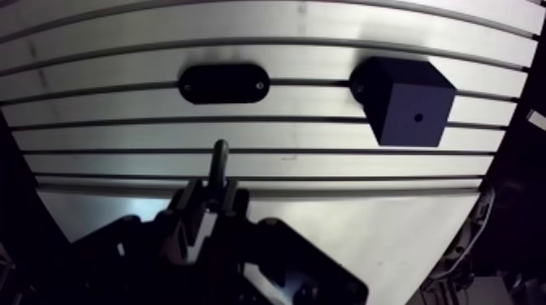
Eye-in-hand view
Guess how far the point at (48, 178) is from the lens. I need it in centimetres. 45.5 cm
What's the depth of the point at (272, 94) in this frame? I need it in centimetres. 35.7 cm
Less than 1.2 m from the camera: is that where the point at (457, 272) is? Nope
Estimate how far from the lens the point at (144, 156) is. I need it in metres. 0.419 m
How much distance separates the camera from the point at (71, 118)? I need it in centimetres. 37.6 cm
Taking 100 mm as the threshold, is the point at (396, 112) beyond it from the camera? Yep
